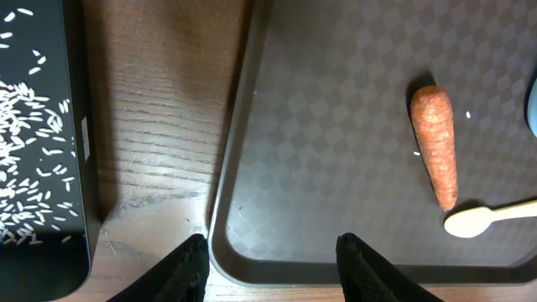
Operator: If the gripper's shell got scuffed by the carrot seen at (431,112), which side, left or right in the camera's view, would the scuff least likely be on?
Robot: left
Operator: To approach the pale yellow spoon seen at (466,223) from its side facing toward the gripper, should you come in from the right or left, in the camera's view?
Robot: left
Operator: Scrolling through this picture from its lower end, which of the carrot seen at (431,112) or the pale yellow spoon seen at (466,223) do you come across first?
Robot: the pale yellow spoon
